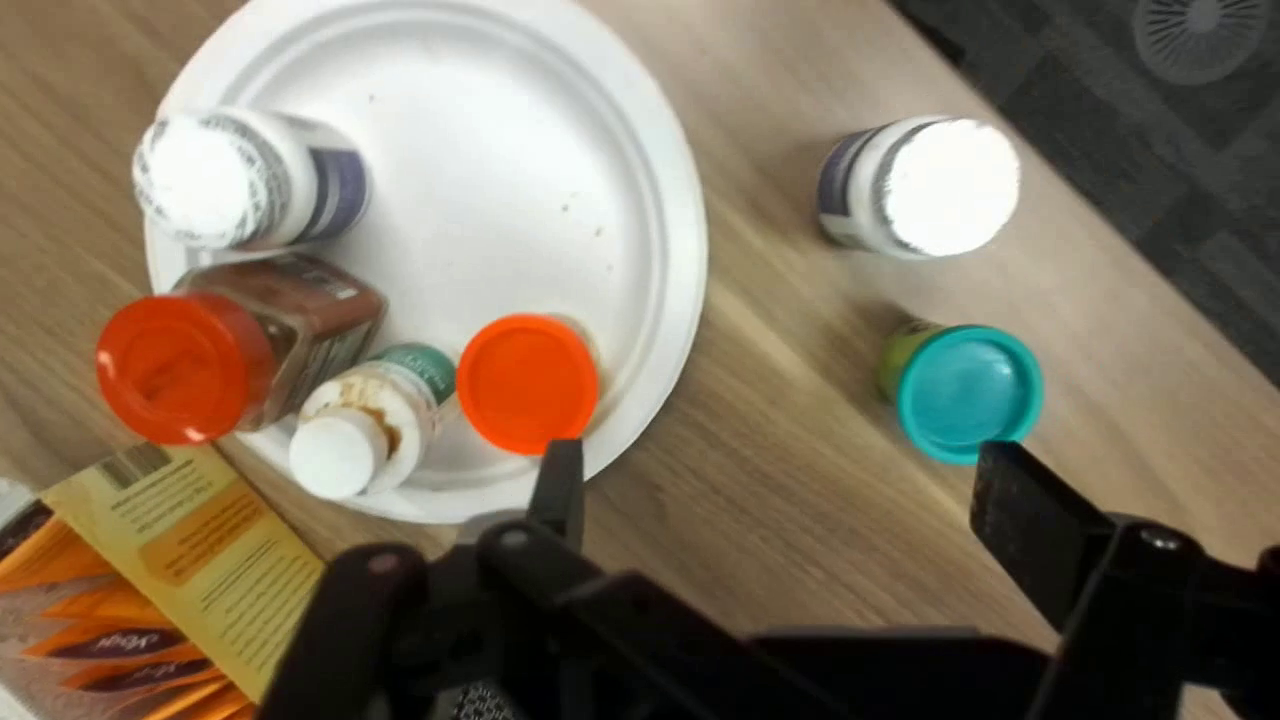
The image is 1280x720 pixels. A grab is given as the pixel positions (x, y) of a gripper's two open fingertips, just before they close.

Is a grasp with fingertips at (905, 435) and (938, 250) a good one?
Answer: No

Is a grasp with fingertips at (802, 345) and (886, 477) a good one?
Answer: No

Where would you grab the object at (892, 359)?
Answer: [[879, 446], [992, 295]]

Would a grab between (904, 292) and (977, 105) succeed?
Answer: Yes

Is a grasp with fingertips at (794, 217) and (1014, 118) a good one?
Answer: Yes

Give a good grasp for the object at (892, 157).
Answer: [[899, 287], [916, 85]]

